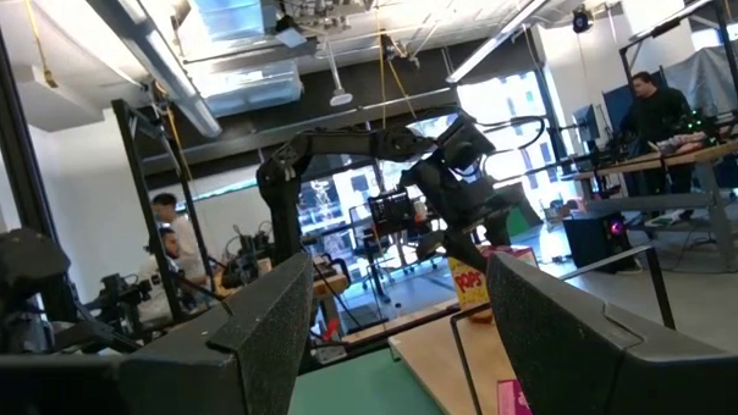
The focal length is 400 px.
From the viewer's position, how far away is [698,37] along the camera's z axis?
3.273 m

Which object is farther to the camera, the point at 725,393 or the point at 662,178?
the point at 662,178

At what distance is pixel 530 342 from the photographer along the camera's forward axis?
0.083 m

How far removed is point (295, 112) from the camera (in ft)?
15.469

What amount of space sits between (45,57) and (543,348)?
13.422 ft

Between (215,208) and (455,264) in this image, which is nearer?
(455,264)

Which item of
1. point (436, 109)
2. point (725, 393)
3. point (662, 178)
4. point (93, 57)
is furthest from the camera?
point (436, 109)

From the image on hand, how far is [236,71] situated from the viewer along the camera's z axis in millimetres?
3763

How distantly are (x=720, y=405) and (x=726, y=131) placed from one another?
10.640 feet

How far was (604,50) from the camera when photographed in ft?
14.559

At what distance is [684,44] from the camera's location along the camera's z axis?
10.750 feet

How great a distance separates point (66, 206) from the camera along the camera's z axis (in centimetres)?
365.8

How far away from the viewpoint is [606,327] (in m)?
0.065

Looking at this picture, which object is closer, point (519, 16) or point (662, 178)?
point (662, 178)

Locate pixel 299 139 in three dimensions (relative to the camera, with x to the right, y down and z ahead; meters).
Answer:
(-0.118, -0.116, 0.690)

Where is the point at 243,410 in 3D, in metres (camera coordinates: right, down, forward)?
(-0.020, 0.033, 0.064)

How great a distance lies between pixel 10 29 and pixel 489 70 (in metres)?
4.547

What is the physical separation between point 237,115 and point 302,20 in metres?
1.673

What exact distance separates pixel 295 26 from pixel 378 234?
6.570 feet

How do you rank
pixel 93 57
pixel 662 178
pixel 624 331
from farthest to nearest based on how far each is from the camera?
pixel 93 57 > pixel 662 178 > pixel 624 331

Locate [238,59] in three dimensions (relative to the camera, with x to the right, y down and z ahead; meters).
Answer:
(-1.201, -1.373, 3.707)

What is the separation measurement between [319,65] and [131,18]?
2398 mm

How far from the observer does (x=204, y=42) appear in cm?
349.4
